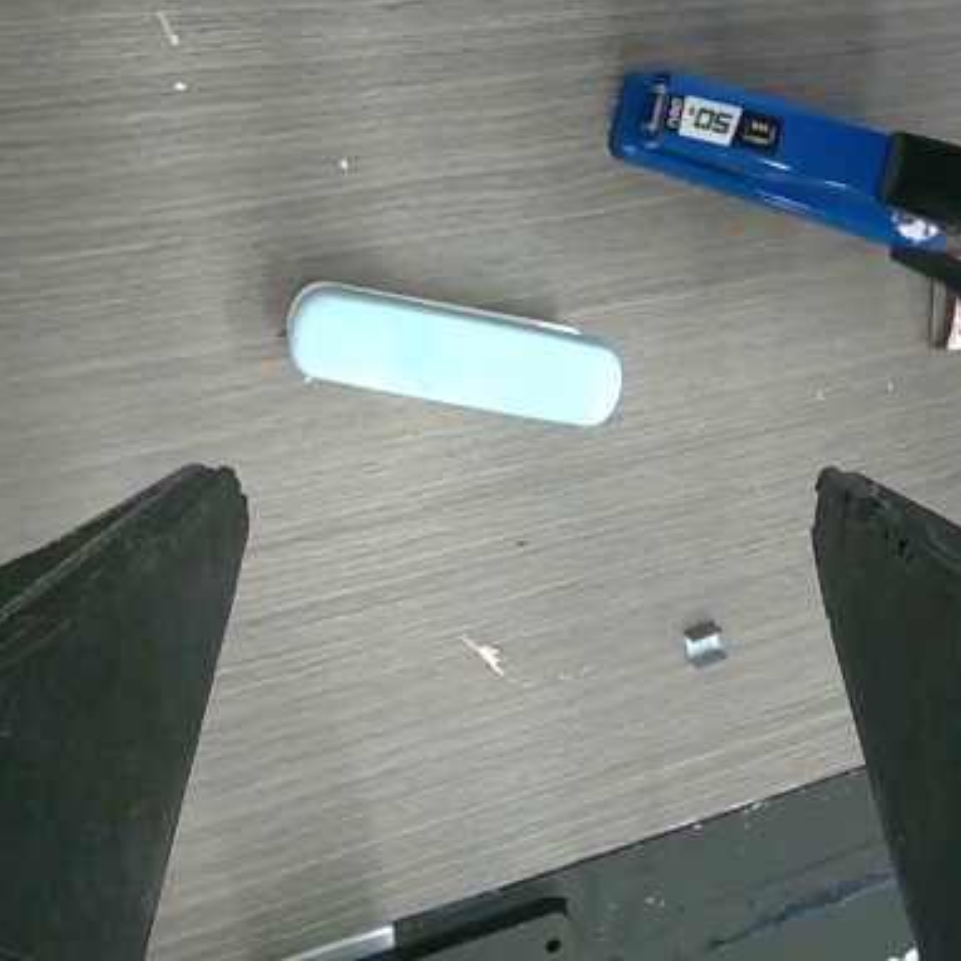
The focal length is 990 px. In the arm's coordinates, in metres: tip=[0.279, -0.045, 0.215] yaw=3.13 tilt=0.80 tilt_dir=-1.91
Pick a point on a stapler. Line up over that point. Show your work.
Stapler: at (783, 157)
Going straight down, the gripper lands at: (365, 360)
Offset right in the picture ≈ 0.141 m
Offset up in the picture ≈ 0.063 m
Picture right, in the arm's axes = (cos(yaw), sin(yaw)) = (cos(3.13), sin(3.13)) = (-1.000, 0.012)
Picture up, in the arm's axes = (-sin(yaw), cos(yaw)) = (-0.012, -1.000)
Move = offset right * picture right + offset up * picture up = 0.141 * (-1.000, 0.012) + 0.063 * (-0.012, -1.000) = (-0.142, -0.061) m
Goal = tip + move = (0.279, -0.045) + (-0.142, -0.061) = (0.137, -0.106) m
Distance to move = sqrt((-0.142)^2 + (-0.061)^2) = 0.155 m
Lined up to begin with (within 0.02 m)? 0.155 >= 0.02, so no
